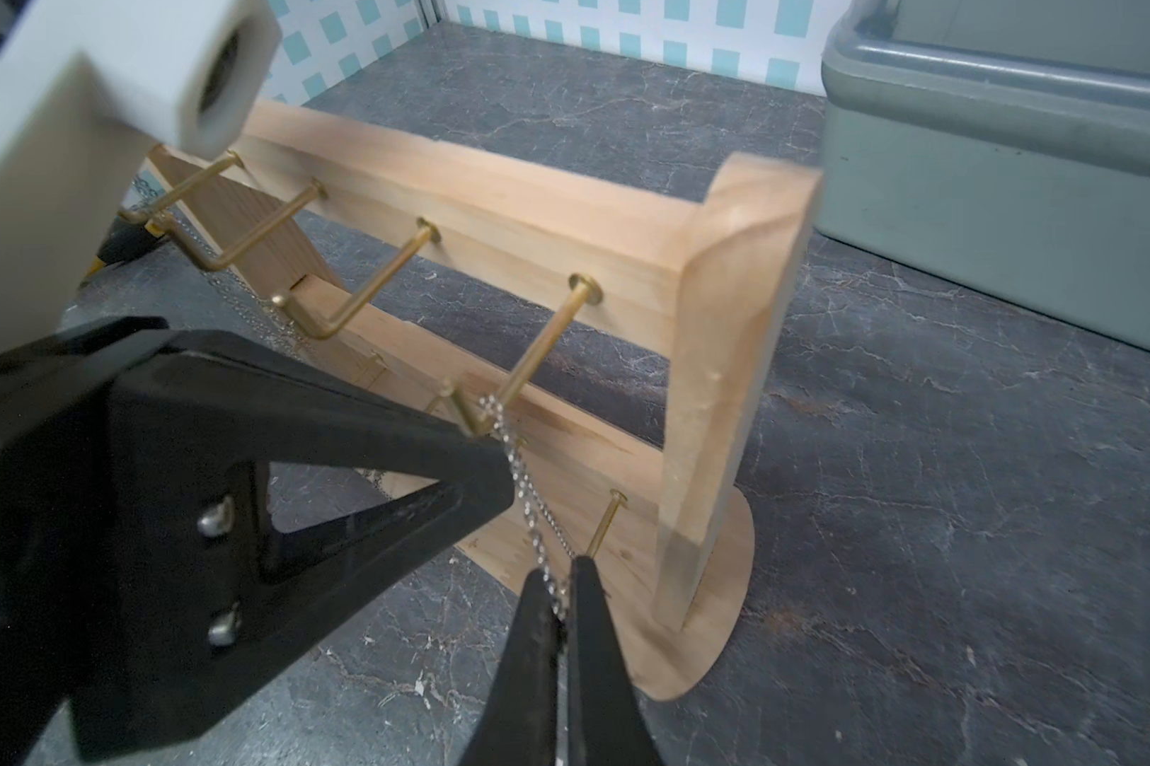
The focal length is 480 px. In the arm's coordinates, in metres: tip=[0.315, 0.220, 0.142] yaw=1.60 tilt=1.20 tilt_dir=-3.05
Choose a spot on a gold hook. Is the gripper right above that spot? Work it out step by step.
Gold hook: at (541, 346)
Where the gripper would land: (609, 704)
Gap right in the picture ≈ 0.005 m, ignoring height (the point only appears left of the landing spot because of the viewpoint)
Gap up in the picture ≈ 0.025 m
Picture right, in the arm's axes = (cos(yaw), sin(yaw)) = (cos(1.60), sin(1.60)) = (-0.029, 1.000)
Picture up, in the arm's axes = (-sin(yaw), cos(yaw)) = (-1.000, -0.029)
Move = gap right * picture right + gap up * picture up = 0.005 * (-0.029, 1.000) + 0.025 * (-1.000, -0.029) = (-0.025, 0.004) m
New position = tip + move = (0.315, 0.220) + (-0.025, 0.004) = (0.290, 0.224) m
Distance to move = sqrt((-0.025)^2 + 0.004^2) = 0.025 m
Lined up (within 0.02 m)? 0.025 >= 0.02, so no
